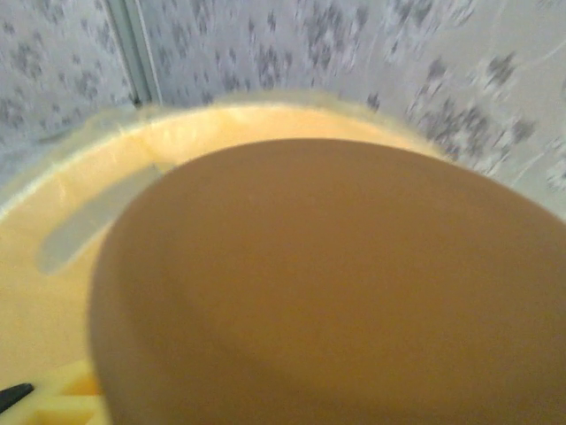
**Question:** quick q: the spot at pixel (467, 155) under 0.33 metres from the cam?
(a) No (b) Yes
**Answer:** (b) Yes

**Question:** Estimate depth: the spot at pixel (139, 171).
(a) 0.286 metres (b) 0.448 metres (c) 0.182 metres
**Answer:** (c) 0.182 metres

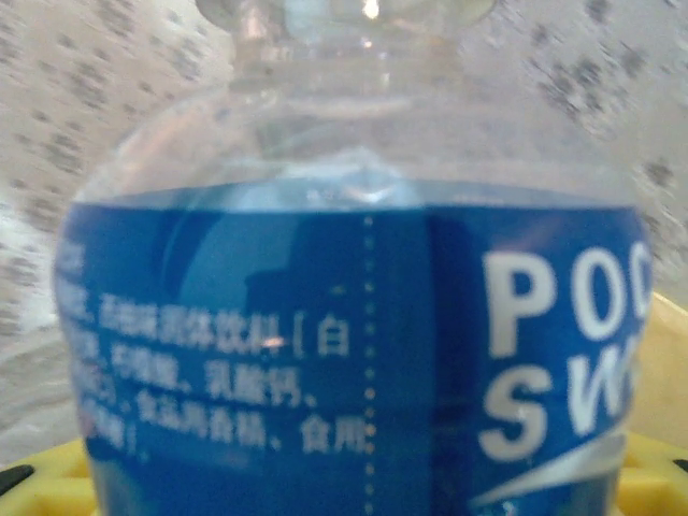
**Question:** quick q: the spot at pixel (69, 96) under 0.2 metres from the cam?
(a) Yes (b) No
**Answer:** (b) No

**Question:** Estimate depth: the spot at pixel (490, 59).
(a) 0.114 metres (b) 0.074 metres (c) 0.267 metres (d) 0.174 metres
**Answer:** (c) 0.267 metres

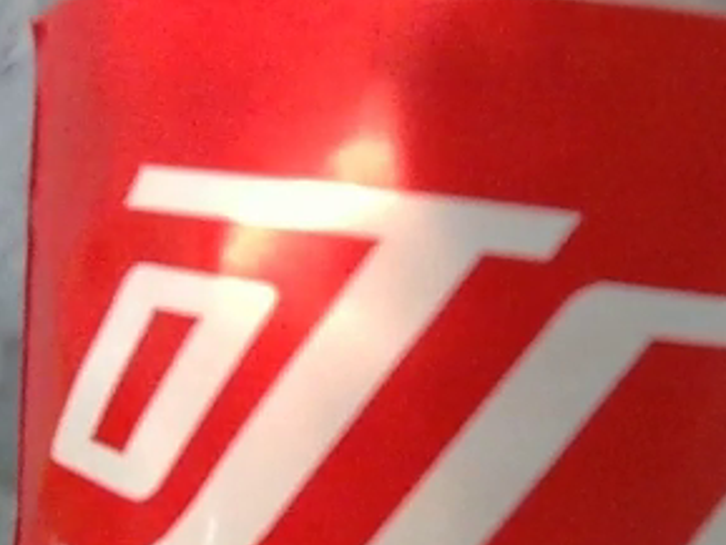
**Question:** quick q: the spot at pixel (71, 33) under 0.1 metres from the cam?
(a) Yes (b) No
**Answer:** (a) Yes

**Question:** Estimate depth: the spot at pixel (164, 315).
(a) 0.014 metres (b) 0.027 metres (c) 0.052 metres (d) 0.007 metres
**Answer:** (c) 0.052 metres

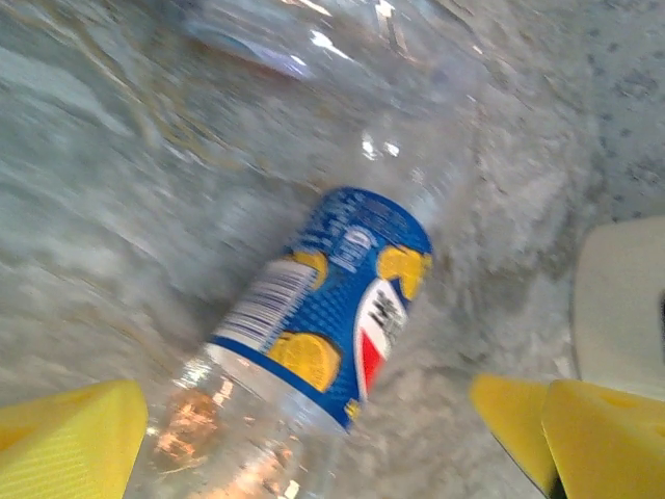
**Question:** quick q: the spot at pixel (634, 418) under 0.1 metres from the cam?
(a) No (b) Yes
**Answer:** (b) Yes

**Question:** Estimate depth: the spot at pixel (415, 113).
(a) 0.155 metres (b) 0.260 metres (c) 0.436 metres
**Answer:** (b) 0.260 metres

